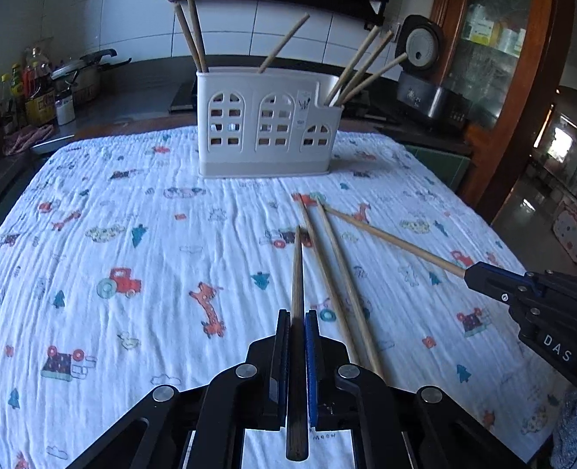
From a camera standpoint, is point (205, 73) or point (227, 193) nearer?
point (205, 73)

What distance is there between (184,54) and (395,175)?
983 millimetres

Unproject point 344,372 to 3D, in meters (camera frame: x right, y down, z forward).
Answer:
(0.016, 0.040, 0.070)

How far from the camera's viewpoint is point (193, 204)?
30.2 cm

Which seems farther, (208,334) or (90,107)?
(90,107)

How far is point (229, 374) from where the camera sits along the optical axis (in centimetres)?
7.0

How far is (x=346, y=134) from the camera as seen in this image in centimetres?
55.9

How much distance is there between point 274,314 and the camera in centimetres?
20.5

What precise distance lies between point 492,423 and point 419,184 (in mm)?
400

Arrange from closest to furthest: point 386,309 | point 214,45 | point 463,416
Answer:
point 463,416 → point 386,309 → point 214,45

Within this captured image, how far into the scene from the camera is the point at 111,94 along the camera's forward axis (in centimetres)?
79.6

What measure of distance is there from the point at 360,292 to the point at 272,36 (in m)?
1.125

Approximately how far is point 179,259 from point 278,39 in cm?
109.6

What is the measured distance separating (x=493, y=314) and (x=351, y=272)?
179mm

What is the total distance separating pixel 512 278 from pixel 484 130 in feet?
3.522

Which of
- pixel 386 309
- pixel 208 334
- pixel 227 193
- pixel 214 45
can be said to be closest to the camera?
pixel 208 334

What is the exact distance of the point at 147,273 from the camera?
0.710 feet

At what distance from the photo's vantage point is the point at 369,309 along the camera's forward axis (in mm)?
219

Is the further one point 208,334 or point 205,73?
point 205,73

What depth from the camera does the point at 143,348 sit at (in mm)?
165

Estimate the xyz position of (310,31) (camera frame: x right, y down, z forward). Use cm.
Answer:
(8.2, -88.6, 91.9)

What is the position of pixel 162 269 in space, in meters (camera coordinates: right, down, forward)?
(-0.114, 0.030, 0.223)

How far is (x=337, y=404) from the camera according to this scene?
0.062 m
